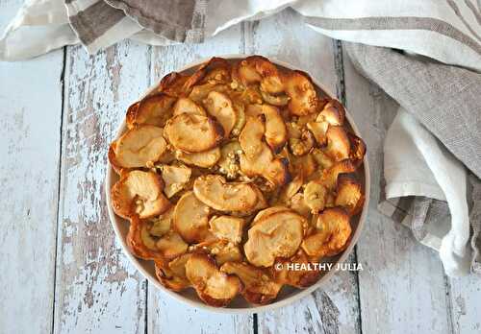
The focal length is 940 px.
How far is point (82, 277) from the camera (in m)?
0.982
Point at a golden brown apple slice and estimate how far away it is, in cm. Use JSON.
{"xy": [260, 155], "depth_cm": 89.3}
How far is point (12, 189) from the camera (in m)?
1.009
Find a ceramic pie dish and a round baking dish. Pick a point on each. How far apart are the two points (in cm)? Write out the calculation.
Ceramic pie dish: at (237, 183), depth ≈ 88.6 cm
Round baking dish: at (240, 302), depth ≈ 90.9 cm
Difference across the image ≈ 11.5 cm
Depth difference = 90.9 - 88.6 = 2.3 cm
Distance = √(difference across the image² + depth difference²) = √(11.5² + 2.3²) = 11.7 cm
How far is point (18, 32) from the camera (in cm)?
101.9
